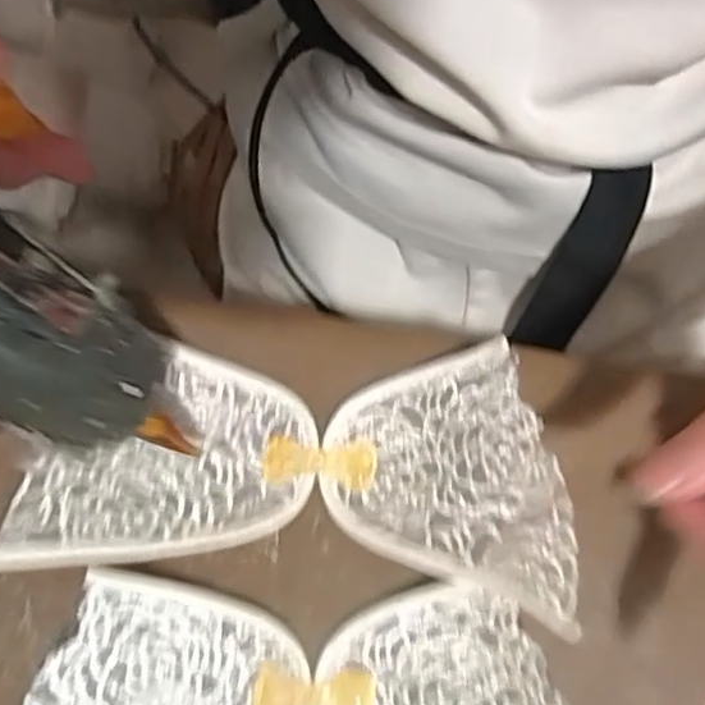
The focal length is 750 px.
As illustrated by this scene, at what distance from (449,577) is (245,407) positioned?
11.2cm

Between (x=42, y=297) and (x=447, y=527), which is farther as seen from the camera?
(x=447, y=527)

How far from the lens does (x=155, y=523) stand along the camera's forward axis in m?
0.297

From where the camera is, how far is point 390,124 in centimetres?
36.5

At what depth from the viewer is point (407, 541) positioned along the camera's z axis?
0.281 m

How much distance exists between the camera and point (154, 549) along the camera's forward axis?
0.292 meters

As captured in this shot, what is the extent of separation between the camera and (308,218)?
1.465 ft

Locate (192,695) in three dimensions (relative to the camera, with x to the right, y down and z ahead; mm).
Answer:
(-60, 132, 280)

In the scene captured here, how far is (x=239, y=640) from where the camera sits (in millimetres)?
285

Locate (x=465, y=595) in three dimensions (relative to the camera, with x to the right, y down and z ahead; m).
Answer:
(0.042, 0.091, 0.265)

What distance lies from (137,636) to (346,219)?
254 millimetres

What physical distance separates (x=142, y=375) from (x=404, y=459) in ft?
0.340

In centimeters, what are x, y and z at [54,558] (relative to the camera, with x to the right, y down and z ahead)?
(-10.6, 7.7, 28.2)

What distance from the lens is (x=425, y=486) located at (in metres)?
0.291

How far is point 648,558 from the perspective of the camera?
272 millimetres

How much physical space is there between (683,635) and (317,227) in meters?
0.295

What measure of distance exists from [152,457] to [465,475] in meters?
0.125

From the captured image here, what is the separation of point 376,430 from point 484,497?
5.4 cm

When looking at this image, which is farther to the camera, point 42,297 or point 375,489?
point 375,489

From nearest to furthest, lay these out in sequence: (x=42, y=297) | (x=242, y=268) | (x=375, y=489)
(x=42, y=297)
(x=375, y=489)
(x=242, y=268)

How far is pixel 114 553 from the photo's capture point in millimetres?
288

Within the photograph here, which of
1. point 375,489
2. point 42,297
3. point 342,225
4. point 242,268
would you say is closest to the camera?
point 42,297
